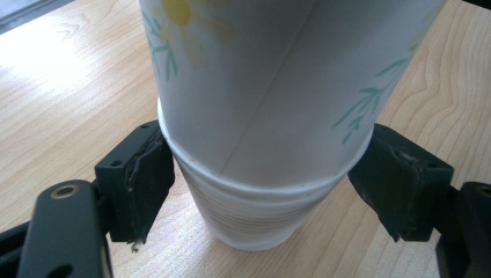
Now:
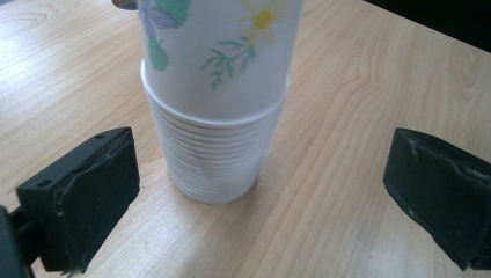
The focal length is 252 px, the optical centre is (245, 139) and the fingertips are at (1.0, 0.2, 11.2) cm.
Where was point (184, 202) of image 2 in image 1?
[218, 246]
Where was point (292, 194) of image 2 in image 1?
[344, 240]
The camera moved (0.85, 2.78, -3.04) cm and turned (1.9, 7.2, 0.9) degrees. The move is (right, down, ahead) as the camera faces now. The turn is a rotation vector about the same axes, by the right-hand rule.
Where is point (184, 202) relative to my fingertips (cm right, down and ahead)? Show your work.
Same point in image 1: (218, 246)
Lens distortion: small
Corrected for the turn = (218, 246) rotated by (-1.9, -7.2, -0.9) degrees = (187, 259)
Parallax in y = 259 - 202 = 57 px
Pixels from centre = 259 - 139 = 120 px
Depth = (focal length * move down - pixels from centre * move ahead) / parallax = (252 * 2.78 - 120 * (-3.04)) / 57 = (700.56 - (-364.8)) / 57 = 1065.36 / 57 = 18.7 cm
Right of the camera = (x - centre x) * depth / focal length = (184 - 245) * 18.7 / 252 = -4.5 cm
Down from the camera = (y - centre y) * depth / focal length = (202 - 139) * 18.7 / 252 = 4.7 cm
From the fingertips = (right, down, depth) - fingertips = (-4.5, 4.7, 18.7) - (1.0, 0.2, 11.2) = (-5.5, 4.5, 7.5) cm
Is that point where the fingertips would close? no
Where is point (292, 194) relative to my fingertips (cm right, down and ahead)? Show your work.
Same point in image 1: (344, 240)
Lens distortion: small
Corrected for the turn = (344, 240) rotated by (-1.9, -7.2, -0.9) degrees = (312, 244)
Parallax in y = 244 - 194 = 50 px
Pixels from centre = 244 - 139 = 105 px
Depth = (focal length * move down - pixels from centre * move ahead) / parallax = (252 * 2.78 - 105 * (-3.04)) / 50 = (700.56 - (-319.2)) / 50 = 1019.76 / 50 = 20.4 cm
Right of the camera = (x - centre x) * depth / focal length = (292 - 245) * 20.4 / 252 = 3.8 cm
Down from the camera = (y - centre y) * depth / focal length = (194 - 139) * 20.4 / 252 = 4.5 cm
From the fingertips = (right, down, depth) - fingertips = (3.8, 4.5, 20.4) - (1.0, 0.2, 11.2) = (2.8, 4.3, 9.2) cm
Is that point where the fingertips would close? no
